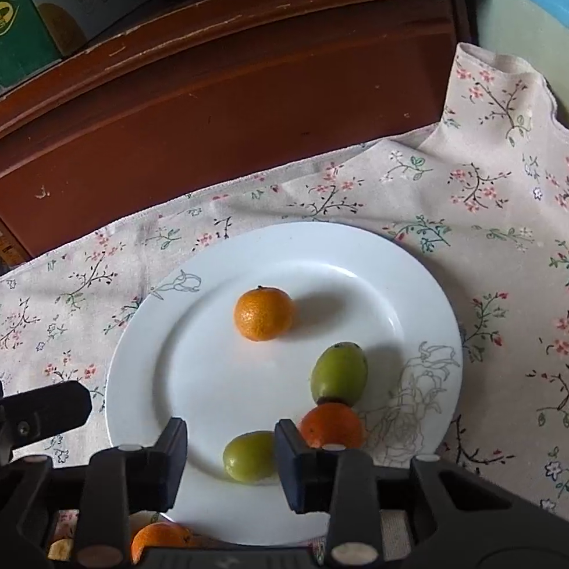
**Question:** Does the white plate near (169, 343) appear somewhere other than left of the photo's centre?
**Answer:** no

**Question:** Which side of the image, right or left, is nearer to the floral cloth near (551, 297)?
**Answer:** right

**Question:** Hit the white plate near (169, 343) sideways toward the nearest side edge of the frame. Which way is that, right or left?
**Answer:** left

